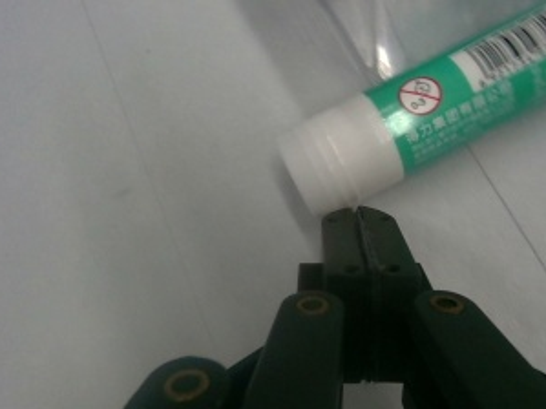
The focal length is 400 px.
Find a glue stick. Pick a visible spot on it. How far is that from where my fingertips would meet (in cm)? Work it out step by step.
Where the fingertips would meet: pixel (350, 241), depth ≈ 11.2 cm
Glue stick: pixel (377, 137), depth ≈ 10.7 cm
Forward = object depth - fingertip depth = 10.7 - 11.2 = -0.5 cm
Right of the fingertips ≈ 0.7 cm
Down from the fingertips ≈ -2.8 cm
Straight-line distance = sqrt(forward^2 + right^2 + down^2) = sqrt((-0.5)^2 + 0.7^2 + (-2.8)^2) = 2.9 cm
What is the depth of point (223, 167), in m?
0.125
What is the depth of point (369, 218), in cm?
10.0
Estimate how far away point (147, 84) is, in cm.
13.6
